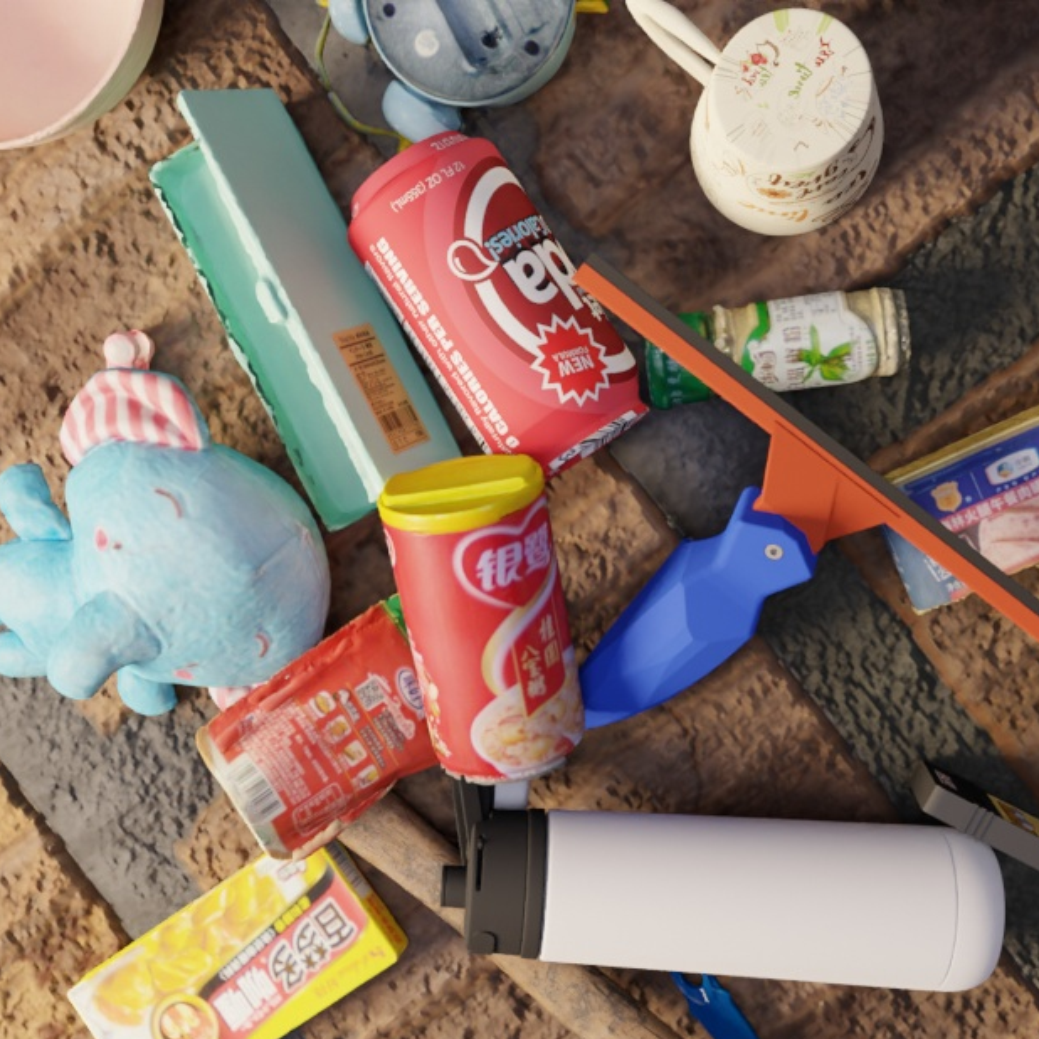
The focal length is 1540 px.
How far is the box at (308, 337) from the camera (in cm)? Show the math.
Edge pixels: (188, 89), (389, 480)
True size across the line of sight ≈ 18.9 cm
Size in the image = sqrt((389 - 188)^2 + (480 - 89)^2) = 440 px
Depth = focal length * true size / size in the image = 1540 * 18.9 / 440 = 66.1 cm
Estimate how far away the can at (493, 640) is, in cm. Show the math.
Edge pixels: (451, 459), (524, 780)
True size across the line of sight ≈ 13.5 cm
Size in the image = sqrt((524 - 451)^2 + (780 - 459)^2) = 329 px
Depth = focal length * true size / size in the image = 1540 * 13.5 / 329 = 63.2 cm
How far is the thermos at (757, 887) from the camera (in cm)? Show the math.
Edge pixels: (441, 873), (1003, 919)
True size across the line of sight ≈ 24.2 cm
Size in the image = sqrt((1003 - 441)^2 + (919 - 873)^2) = 564 px
Depth = focal length * true size / size in the image = 1540 * 24.2 / 564 = 66.1 cm
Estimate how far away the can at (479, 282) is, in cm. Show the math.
Edge pixels: (394, 155), (592, 453)
True size across the line of sight ≈ 15.2 cm
Size in the image = sqrt((592 - 394)^2 + (453 - 155)^2) = 358 px
Depth = focal length * true size / size in the image = 1540 * 15.2 / 358 = 65.4 cm
